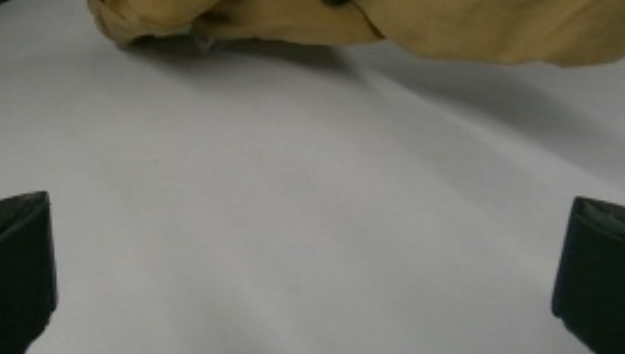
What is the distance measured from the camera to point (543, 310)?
16.4cm

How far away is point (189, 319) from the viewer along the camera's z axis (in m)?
0.167

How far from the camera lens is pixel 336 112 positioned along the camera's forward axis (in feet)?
0.757

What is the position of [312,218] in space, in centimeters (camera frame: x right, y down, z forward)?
(-0.1, 1.5, 19.2)

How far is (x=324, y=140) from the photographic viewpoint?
21.9 cm

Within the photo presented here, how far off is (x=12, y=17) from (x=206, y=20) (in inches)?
6.58

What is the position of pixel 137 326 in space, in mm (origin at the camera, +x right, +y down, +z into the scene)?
(-58, 50, 166)

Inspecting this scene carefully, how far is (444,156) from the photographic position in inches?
8.23

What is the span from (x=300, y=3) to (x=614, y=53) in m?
0.110

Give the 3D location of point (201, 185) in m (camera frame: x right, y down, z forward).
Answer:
(-0.045, 0.003, 0.206)

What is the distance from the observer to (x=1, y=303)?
0.225 feet

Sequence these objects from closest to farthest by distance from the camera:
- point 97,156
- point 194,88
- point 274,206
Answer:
1. point 274,206
2. point 97,156
3. point 194,88

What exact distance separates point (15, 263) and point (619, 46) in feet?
0.571

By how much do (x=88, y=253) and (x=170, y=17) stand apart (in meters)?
0.103

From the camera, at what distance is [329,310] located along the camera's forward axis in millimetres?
167

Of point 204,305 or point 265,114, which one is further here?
point 265,114

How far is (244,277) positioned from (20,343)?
105 mm

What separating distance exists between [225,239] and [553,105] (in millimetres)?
147

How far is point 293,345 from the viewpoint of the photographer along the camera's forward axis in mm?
159

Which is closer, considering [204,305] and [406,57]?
[204,305]

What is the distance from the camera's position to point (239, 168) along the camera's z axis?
0.211 m

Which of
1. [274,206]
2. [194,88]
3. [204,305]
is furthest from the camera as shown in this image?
[194,88]

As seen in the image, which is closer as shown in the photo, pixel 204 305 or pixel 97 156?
pixel 204 305
